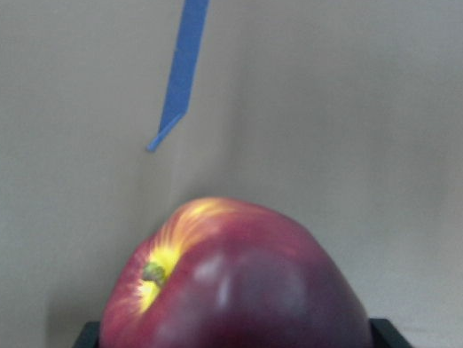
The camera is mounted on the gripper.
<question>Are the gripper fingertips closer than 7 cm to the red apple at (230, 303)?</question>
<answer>Yes.</answer>
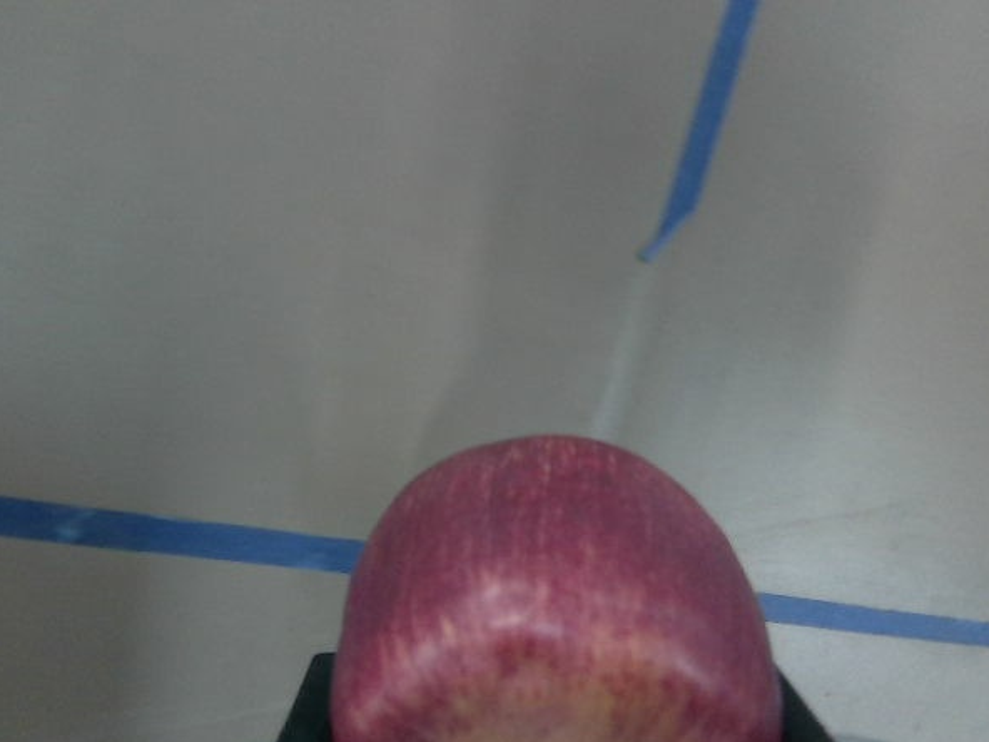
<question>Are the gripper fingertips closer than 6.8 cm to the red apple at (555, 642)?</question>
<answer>Yes.</answer>
